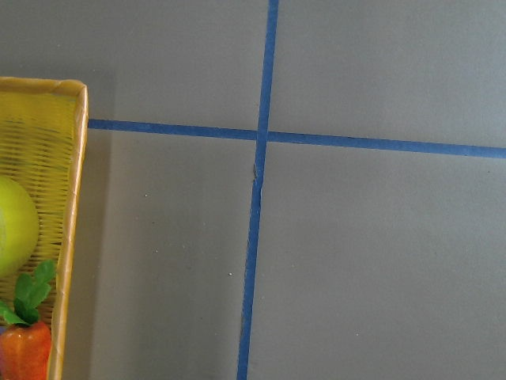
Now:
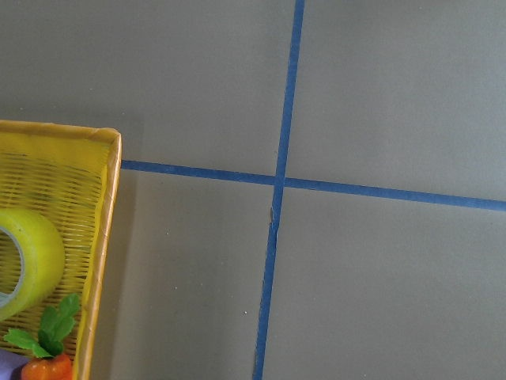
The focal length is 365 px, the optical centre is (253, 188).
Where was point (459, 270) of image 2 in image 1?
[455, 222]
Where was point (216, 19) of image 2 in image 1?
out of view
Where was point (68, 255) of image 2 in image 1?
[42, 221]
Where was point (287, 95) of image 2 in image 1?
[267, 43]
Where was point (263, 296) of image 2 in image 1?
[249, 257]
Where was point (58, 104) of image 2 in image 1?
[24, 63]
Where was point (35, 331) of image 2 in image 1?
[12, 300]
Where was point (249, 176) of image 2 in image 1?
[230, 132]
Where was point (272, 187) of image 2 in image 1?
[254, 142]
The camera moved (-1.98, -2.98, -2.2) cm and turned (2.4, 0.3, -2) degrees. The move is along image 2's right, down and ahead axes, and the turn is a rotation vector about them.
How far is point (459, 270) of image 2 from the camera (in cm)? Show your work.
In image 1: (455, 222)
Lens distortion: small
Corrected for the turn = (455, 222) rotated by (-2.4, -0.3, 2) degrees = (452, 244)
Shift in y = 244 - 270 = -26 px
Pixels from centre = 244 - 188 = 56 px
Depth = (focal length * move down - pixels from centre * move ahead) / shift = (365 * (-2.98) - 56 * (-2.2)) / (-26) = (-1087.7 - (-123.2)) / (-26) = -964.5 / (-26) = 37.1 cm
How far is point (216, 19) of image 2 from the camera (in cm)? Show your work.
In image 1: out of view, so can't triangulate
Depth: about 41.1 cm
